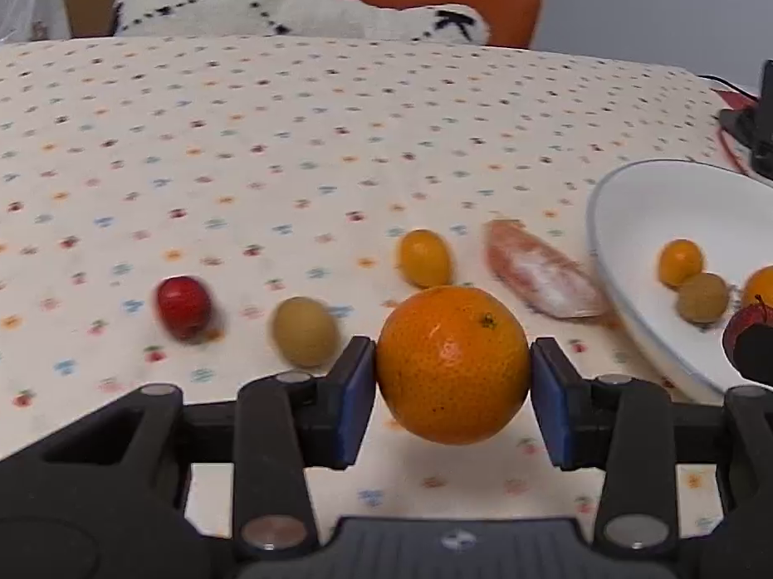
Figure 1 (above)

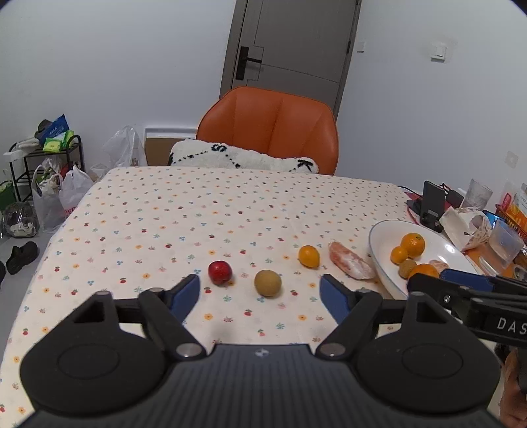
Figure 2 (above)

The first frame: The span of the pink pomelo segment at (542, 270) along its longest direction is 2.7 inches.
